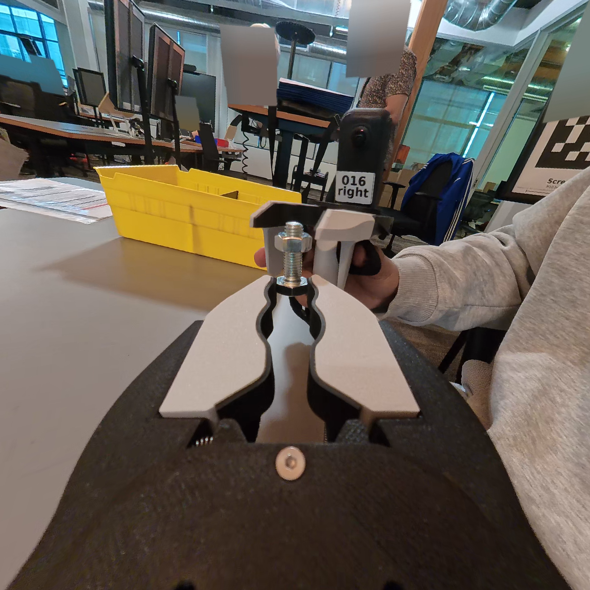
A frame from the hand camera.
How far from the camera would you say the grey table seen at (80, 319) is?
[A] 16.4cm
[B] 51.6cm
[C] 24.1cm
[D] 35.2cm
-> [C] 24.1cm
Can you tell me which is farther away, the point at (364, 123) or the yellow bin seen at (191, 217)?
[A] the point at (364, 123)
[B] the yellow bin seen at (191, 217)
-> [B] the yellow bin seen at (191, 217)
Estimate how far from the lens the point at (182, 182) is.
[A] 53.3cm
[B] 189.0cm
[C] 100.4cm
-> [A] 53.3cm
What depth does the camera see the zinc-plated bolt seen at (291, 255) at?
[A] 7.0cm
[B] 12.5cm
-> [B] 12.5cm
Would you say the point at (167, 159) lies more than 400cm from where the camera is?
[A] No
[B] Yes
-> [A] No
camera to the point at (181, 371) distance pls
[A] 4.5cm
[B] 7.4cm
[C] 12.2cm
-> [B] 7.4cm
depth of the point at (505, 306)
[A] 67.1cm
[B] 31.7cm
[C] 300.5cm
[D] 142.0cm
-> [B] 31.7cm
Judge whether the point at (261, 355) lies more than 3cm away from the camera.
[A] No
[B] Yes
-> [B] Yes
